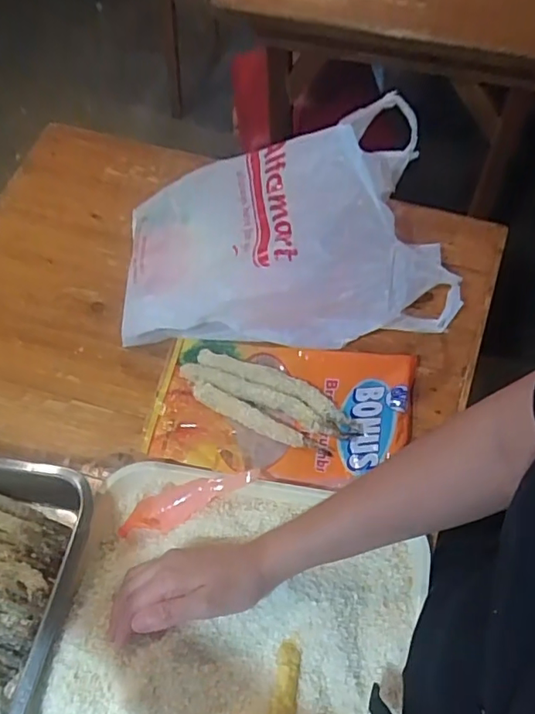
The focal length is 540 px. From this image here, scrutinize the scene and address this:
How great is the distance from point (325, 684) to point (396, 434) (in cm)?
23.8

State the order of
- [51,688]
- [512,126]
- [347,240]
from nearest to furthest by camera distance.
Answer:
[51,688], [347,240], [512,126]

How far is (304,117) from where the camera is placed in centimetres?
148.5

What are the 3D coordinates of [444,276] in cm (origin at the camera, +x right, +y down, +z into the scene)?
(17.8, -7.5, 56.8)

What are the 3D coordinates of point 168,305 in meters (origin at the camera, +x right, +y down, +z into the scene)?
(-0.098, -0.045, 0.577)

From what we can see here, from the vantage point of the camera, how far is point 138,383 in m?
0.588

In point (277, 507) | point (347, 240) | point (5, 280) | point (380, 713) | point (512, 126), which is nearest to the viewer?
point (380, 713)

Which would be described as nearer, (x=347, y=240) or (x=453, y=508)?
(x=453, y=508)

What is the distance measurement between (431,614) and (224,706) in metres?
0.180

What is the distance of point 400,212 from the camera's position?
2.333ft

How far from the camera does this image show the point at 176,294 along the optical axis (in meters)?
0.579

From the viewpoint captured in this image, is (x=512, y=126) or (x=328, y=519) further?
(x=512, y=126)

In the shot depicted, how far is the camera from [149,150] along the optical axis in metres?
0.782

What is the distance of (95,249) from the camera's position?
69.6cm

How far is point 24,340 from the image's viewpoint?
0.615 metres

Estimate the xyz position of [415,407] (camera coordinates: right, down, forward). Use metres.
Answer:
(0.154, 0.054, 0.560)

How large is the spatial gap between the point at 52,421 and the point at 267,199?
30.6cm

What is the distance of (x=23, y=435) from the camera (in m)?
0.552

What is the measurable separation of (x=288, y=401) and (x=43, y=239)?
363 mm

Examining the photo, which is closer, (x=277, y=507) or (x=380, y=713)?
(x=380, y=713)

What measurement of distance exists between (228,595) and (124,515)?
6.00 inches

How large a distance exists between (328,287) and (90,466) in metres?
0.287

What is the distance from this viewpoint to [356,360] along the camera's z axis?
1.861ft
